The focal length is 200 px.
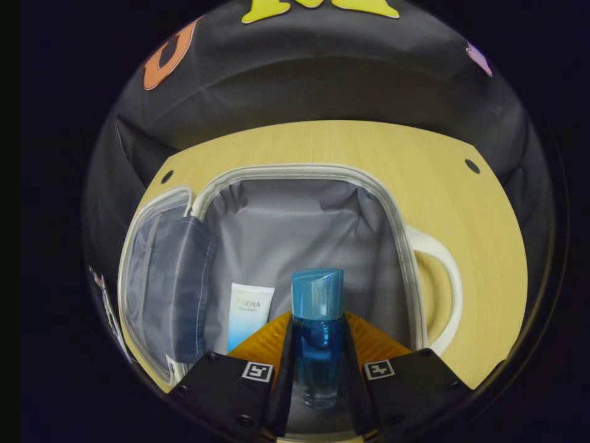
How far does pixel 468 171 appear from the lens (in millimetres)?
266

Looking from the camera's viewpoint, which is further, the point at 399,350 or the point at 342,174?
the point at 342,174

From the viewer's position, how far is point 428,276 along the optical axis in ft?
0.619

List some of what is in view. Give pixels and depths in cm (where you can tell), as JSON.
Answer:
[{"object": "white suitcase", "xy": [389, 203]}, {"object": "blue bottle", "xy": [316, 329], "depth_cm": 10.3}]

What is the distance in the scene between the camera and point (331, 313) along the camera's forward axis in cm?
10.7

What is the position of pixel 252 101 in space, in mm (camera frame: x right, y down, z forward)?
(-115, -334, 390)

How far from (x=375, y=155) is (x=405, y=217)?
0.154 meters

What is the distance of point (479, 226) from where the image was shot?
202 millimetres

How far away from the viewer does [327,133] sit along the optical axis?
14.87 inches

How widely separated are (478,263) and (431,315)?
11.3 cm

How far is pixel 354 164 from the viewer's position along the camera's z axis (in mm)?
313

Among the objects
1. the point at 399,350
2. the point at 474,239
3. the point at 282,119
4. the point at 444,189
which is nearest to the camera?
the point at 399,350

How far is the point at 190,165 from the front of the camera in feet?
1.488

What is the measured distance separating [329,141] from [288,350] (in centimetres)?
39.1

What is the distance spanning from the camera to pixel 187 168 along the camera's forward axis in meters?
0.445

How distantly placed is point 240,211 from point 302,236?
0.342 feet

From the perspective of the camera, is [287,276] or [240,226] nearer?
[287,276]

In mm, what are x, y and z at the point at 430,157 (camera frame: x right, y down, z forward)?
(264, -148, 299)
